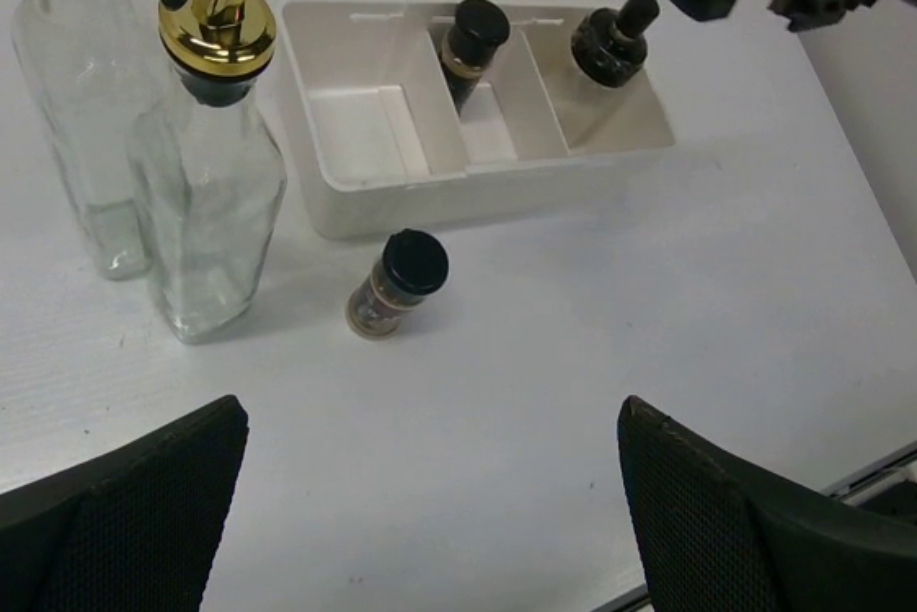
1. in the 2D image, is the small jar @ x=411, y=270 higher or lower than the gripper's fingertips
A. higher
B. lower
A
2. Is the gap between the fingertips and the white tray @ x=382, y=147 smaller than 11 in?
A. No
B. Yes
A
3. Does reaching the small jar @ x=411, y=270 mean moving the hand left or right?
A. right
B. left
B
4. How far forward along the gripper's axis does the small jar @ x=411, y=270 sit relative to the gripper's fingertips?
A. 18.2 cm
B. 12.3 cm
A
